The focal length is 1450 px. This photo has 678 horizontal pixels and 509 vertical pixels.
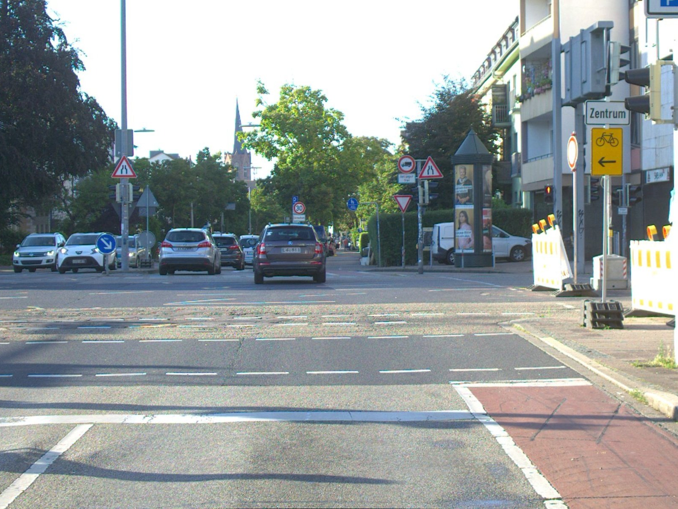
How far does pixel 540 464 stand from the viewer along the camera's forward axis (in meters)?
9.11

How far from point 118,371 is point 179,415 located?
11.3 feet

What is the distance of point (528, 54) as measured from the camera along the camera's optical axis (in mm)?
72561

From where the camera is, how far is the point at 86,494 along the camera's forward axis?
26.7 ft

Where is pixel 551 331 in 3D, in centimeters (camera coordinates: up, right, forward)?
(-99, 275, 1877)

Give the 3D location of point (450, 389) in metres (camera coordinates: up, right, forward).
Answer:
(-1.21, 1.01, 13.18)

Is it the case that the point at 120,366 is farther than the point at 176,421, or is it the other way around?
the point at 120,366

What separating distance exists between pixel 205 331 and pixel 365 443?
936 centimetres

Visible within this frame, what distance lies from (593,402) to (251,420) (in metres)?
3.01

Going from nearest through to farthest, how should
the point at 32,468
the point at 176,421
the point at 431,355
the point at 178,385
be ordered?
the point at 32,468 < the point at 176,421 < the point at 178,385 < the point at 431,355

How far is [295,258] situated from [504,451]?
24.4 m

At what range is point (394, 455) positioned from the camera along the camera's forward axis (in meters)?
9.60

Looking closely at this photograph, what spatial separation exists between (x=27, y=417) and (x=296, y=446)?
8.49 feet

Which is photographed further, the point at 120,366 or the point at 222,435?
the point at 120,366

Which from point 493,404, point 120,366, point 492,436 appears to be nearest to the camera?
point 492,436

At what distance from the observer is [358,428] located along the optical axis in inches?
421

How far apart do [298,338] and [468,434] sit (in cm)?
802

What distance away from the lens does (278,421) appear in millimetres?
10999

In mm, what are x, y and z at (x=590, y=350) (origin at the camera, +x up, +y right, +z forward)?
(-1065, 2791, 16193)

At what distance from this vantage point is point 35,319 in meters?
22.1

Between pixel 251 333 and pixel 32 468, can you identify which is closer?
pixel 32 468

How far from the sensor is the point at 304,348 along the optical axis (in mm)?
17284

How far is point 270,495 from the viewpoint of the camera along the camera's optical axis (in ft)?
26.6
